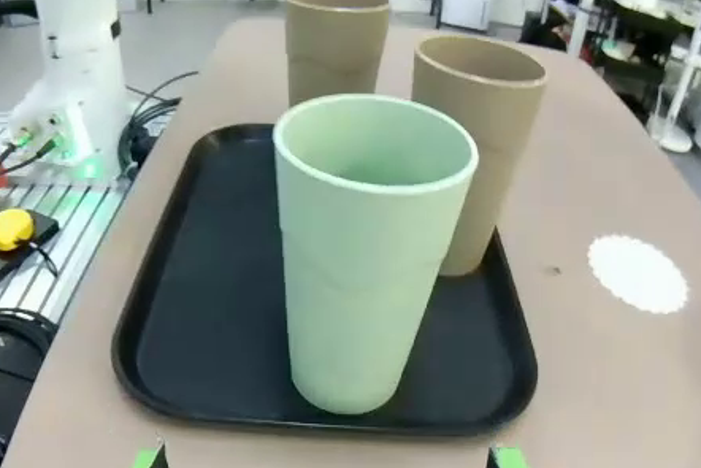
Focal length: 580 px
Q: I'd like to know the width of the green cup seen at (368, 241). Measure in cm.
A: That'd be about 7 cm.
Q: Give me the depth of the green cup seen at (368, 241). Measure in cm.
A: 22 cm or so.
